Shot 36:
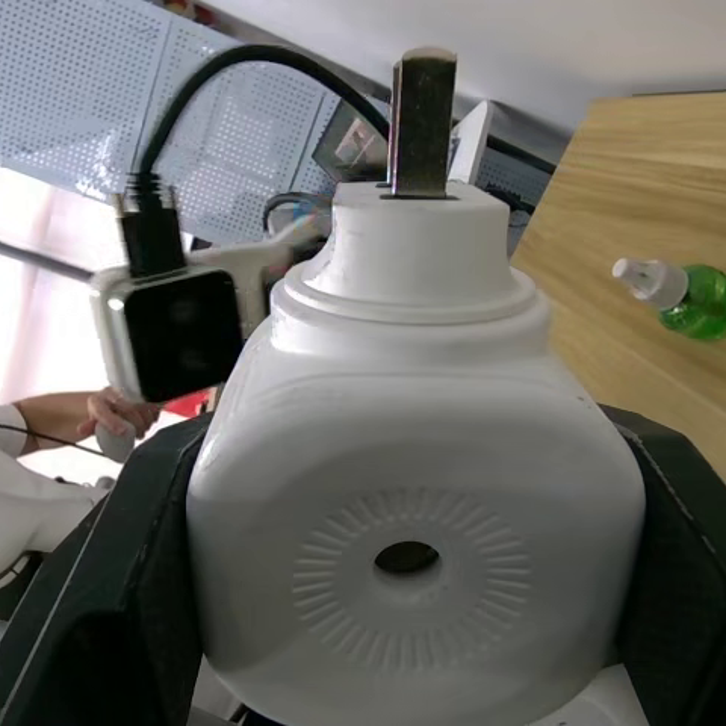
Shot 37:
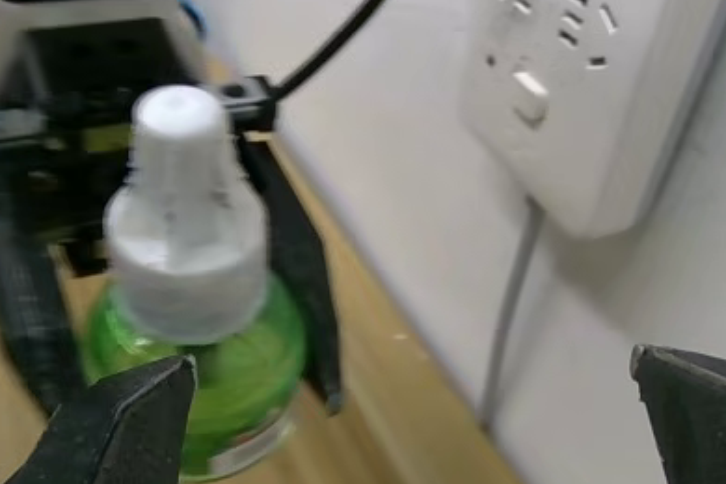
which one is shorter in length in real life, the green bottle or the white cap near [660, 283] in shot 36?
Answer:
the white cap
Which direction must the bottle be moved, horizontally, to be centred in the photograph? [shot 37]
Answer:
right
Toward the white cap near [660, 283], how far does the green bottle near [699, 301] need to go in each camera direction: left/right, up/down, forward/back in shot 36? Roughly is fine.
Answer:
1 inch left / 0 inches up / 0 inches forward
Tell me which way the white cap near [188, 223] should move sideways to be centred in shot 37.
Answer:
right
